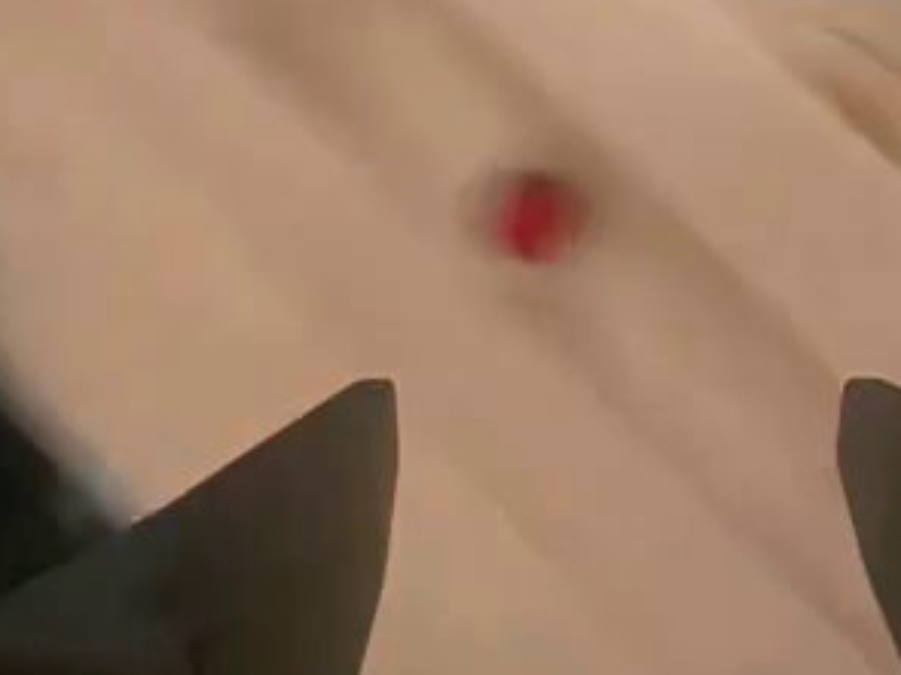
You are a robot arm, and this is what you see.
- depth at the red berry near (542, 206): 24.1 centimeters.
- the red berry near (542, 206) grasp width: 2.2 centimeters.
